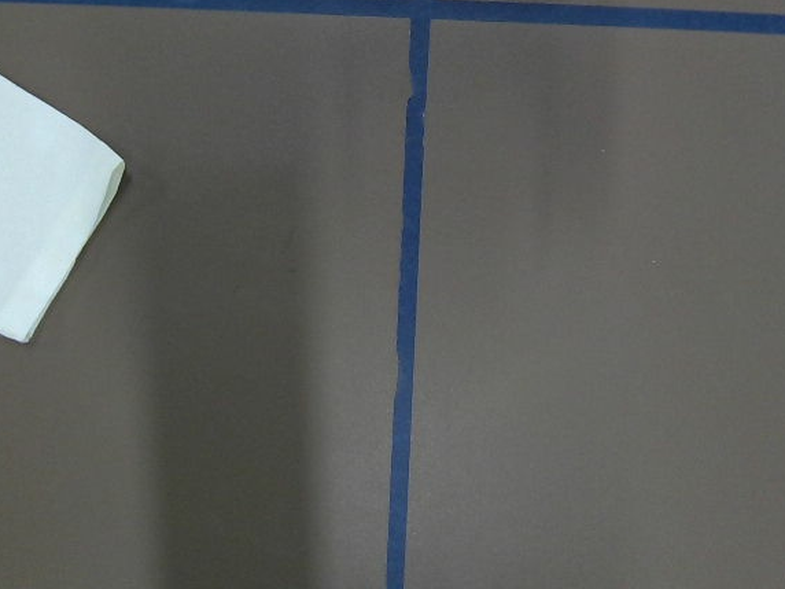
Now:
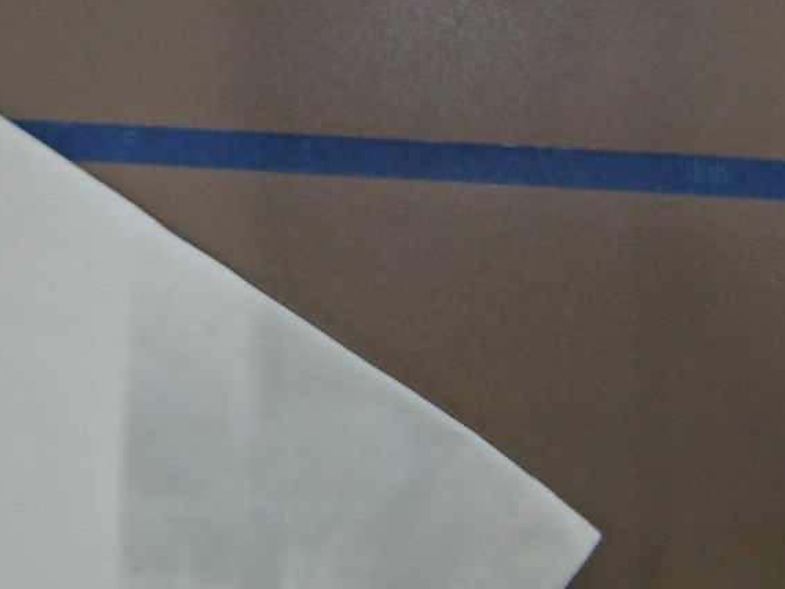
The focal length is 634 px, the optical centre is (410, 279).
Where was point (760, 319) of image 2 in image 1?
[216, 70]
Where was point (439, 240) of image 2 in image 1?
[62, 35]
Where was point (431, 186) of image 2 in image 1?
[57, 7]
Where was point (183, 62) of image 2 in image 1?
out of view
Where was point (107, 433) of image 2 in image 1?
out of view
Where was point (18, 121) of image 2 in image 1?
out of view
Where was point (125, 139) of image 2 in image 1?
out of view
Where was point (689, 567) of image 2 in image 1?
[184, 186]
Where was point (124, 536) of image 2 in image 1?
out of view
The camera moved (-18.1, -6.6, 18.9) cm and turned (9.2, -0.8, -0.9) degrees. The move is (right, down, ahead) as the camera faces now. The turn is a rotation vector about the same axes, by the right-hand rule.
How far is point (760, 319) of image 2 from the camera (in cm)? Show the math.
Match in image 1: (216, 70)
Lens distortion: small
Corrected for the turn = (216, 70) rotated by (-9.2, 0.8, 0.9) degrees = (235, 176)
Shift in x = 235 - 760 = -525 px
Pixels from centre = 235 - 410 = -175 px
Depth = (focal length * move right - pixels from centre * move ahead) / shift = (634 * (-18.1) - (-175) * 18.9) / (-525) = (-11475.4 - (-3307.5)) / (-525) = -8167.9 / (-525) = 15.6 cm
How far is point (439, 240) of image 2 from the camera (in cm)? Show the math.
Match in image 1: (62, 35)
Lens distortion: small
Corrected for the turn = (62, 35) rotated by (-9.2, 0.8, 0.9) degrees = (92, 142)
Shift in x = 92 - 439 = -347 px
Pixels from centre = 92 - 410 = -318 px
Depth = (focal length * move right - pixels from centre * move ahead) / shift = (634 * (-18.1) - (-318) * 18.9) / (-347) = (-11475.4 - (-6010.2)) / (-347) = -5465.2 / (-347) = 15.7 cm
